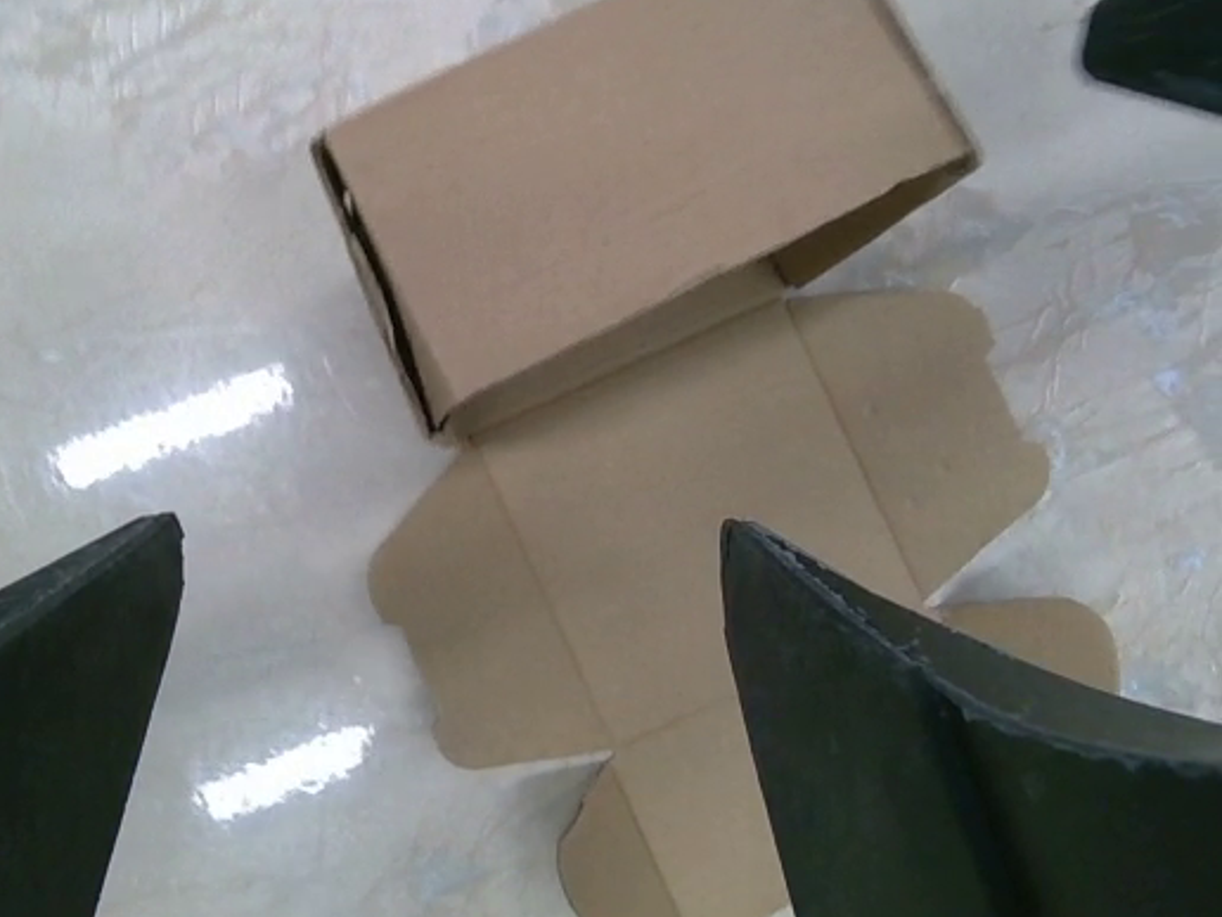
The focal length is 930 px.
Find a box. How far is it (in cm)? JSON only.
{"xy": [586, 216], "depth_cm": 16.5}
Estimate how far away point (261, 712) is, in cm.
26.4
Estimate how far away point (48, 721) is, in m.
0.10
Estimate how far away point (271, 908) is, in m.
0.26
